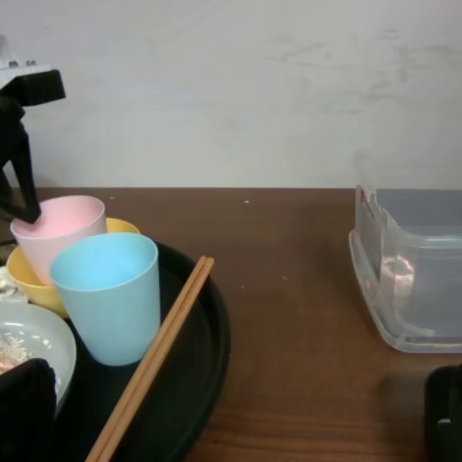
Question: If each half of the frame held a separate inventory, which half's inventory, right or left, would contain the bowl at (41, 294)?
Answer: left

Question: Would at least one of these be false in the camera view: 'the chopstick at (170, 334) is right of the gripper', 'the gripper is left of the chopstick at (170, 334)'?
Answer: yes

